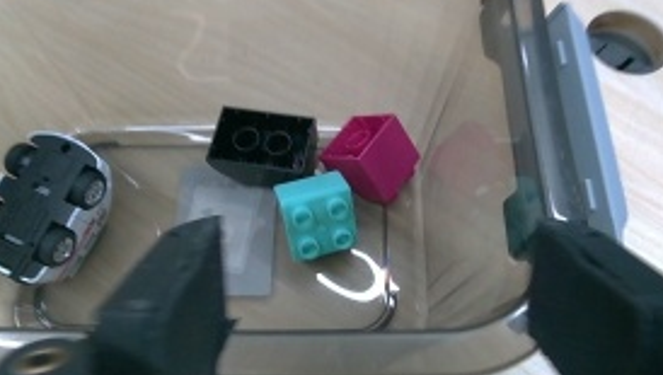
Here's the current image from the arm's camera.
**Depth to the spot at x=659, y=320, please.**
7 centimetres

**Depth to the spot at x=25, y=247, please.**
22 centimetres

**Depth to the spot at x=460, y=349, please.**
11 centimetres

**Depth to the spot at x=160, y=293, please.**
7 centimetres

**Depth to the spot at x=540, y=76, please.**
15 centimetres

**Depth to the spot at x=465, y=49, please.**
20 centimetres

